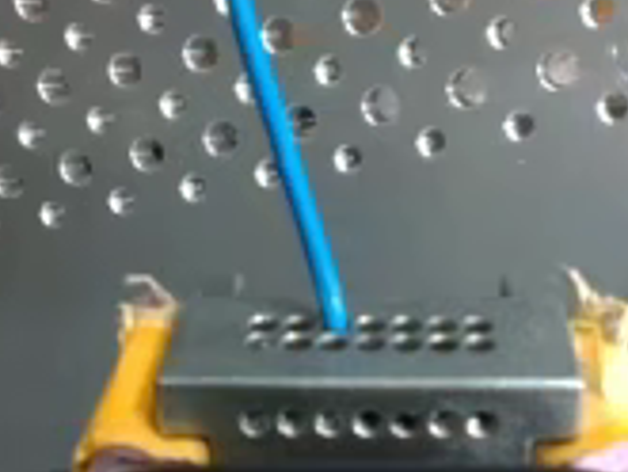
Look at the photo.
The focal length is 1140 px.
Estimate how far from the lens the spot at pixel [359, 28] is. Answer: 27.6 centimetres
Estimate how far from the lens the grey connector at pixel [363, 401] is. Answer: 11.1 centimetres
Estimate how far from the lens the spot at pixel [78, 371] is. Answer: 31.8 centimetres
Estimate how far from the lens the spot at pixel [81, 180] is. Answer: 30.9 centimetres
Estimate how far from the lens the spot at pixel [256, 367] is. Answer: 11.4 centimetres
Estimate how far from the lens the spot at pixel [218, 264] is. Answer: 29.7 centimetres
